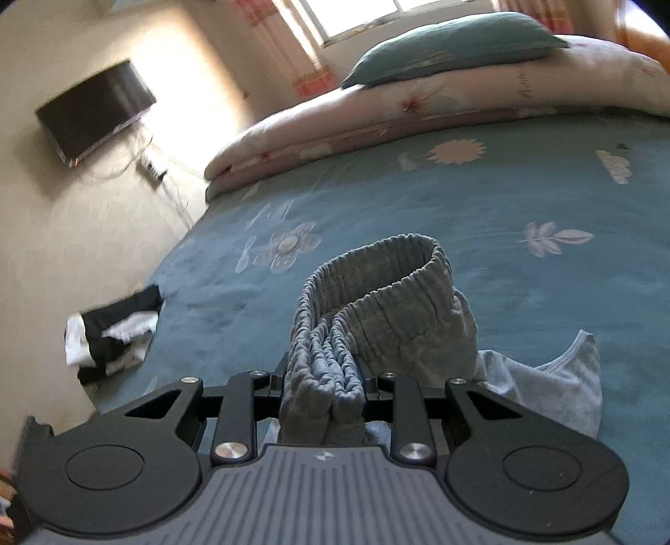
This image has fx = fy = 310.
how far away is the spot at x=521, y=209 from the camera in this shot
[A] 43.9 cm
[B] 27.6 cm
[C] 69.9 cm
[A] 43.9 cm

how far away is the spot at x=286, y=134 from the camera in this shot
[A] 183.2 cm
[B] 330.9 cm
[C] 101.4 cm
[C] 101.4 cm

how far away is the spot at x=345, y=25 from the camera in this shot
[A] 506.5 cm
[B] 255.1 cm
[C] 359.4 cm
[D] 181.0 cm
[D] 181.0 cm

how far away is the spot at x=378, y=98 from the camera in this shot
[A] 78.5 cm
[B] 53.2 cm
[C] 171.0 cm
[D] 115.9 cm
[A] 78.5 cm

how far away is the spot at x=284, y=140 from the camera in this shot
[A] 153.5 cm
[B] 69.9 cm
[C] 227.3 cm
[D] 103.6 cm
[D] 103.6 cm

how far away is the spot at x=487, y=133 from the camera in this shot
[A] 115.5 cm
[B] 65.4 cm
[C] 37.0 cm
[B] 65.4 cm

